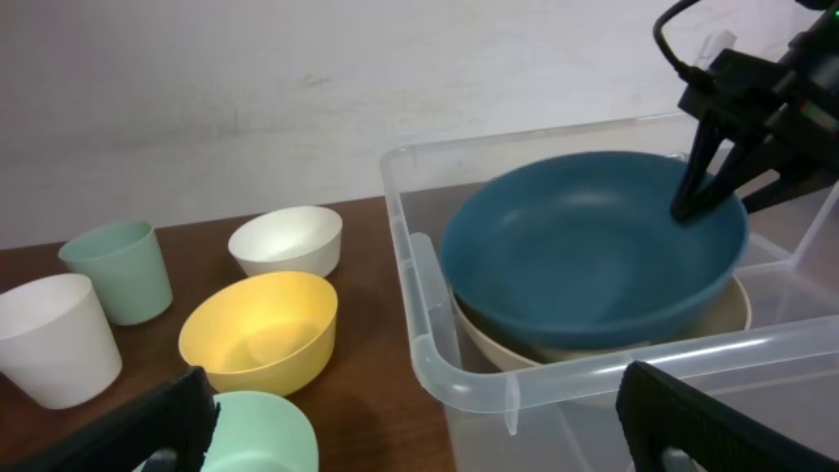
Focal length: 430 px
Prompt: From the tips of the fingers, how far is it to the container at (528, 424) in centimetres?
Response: 21.2

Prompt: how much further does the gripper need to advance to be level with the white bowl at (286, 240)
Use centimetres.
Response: 37.4

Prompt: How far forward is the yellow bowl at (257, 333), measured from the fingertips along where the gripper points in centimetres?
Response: 22.6

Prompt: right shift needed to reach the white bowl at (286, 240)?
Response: no

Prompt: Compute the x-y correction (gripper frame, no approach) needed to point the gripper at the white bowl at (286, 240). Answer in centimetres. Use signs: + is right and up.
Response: [-15.8, -15.1]

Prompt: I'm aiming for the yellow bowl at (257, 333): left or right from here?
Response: left

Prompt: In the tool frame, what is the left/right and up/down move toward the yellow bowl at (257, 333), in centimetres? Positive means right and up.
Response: [-14.4, -16.8]

